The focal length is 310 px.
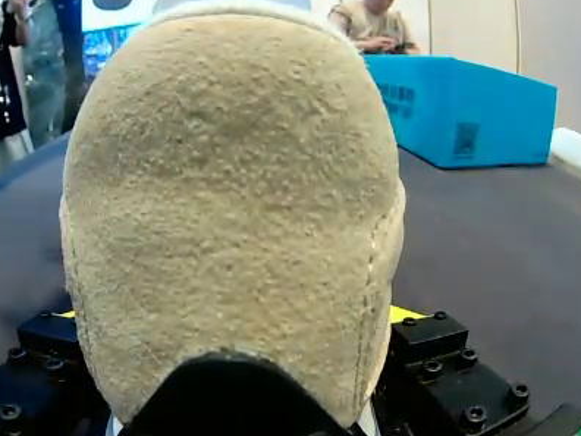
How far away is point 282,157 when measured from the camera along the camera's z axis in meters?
0.05

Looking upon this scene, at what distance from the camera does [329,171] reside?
53 millimetres

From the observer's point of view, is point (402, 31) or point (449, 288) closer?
point (449, 288)

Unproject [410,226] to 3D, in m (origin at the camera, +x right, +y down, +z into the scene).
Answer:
(0.096, 0.009, 0.234)

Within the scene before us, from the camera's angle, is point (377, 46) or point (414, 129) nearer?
point (414, 129)

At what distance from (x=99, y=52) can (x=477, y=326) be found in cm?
234.4

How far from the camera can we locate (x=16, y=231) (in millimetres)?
191

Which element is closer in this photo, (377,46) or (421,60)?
(421,60)

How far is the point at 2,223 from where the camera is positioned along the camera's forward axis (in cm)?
19.7

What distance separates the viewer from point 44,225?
8.11 inches

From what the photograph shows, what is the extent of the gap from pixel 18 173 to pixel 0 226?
189mm

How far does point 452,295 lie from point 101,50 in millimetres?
2308

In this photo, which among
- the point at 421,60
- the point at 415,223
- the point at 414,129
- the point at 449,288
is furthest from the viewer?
the point at 414,129

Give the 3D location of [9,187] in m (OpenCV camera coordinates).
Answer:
(-0.357, -0.030, 0.273)

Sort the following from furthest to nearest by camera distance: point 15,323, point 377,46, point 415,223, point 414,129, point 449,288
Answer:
point 377,46 > point 414,129 > point 415,223 > point 449,288 > point 15,323

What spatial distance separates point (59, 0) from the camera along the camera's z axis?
1368 mm

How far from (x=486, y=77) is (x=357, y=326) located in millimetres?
411

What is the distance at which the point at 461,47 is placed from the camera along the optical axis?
1900 mm

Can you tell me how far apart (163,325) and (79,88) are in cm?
241.5

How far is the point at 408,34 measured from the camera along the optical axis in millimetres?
1402

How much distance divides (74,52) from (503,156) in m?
2.48

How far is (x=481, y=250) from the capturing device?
20.1 cm

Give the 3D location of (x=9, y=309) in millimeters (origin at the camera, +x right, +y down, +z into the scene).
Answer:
(-159, 60, 119)
